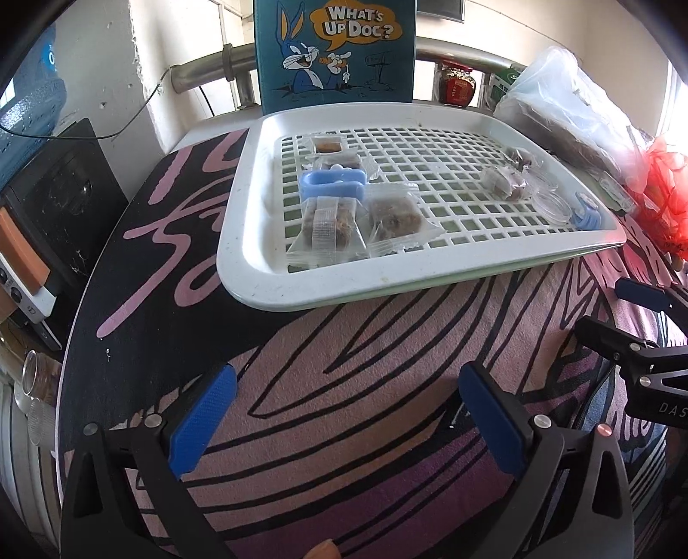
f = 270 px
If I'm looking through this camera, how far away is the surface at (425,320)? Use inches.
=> 5.1in, roughly.
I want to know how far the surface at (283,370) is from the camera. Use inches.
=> Looks like 4.5in.
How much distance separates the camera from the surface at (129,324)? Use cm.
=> It's about 12.5cm away.
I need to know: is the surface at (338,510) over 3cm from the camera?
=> yep
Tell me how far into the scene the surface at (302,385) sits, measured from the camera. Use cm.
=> Around 11.0cm.
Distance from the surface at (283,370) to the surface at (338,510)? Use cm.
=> Somewhere around 6.8cm.
